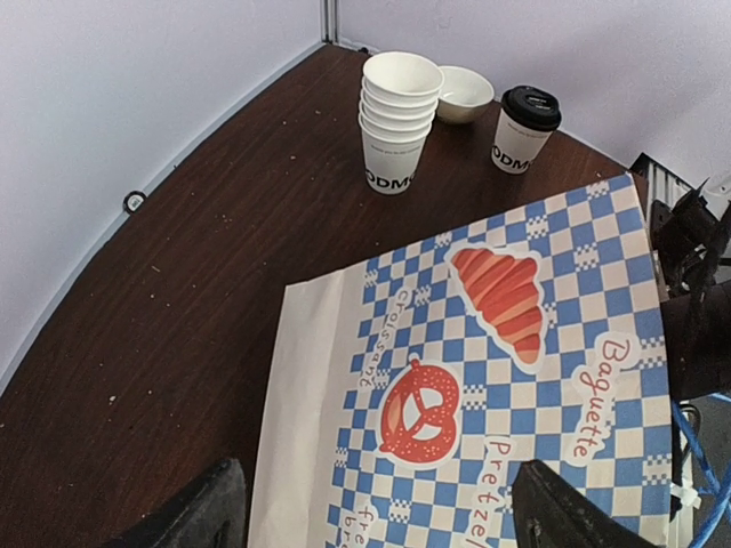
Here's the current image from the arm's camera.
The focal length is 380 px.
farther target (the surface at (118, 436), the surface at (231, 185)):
surface at (231, 185)
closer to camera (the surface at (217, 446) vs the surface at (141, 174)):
surface at (217, 446)
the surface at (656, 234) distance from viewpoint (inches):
19.9
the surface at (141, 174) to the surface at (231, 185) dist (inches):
6.3
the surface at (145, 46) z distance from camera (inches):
15.4
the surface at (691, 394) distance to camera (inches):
5.7
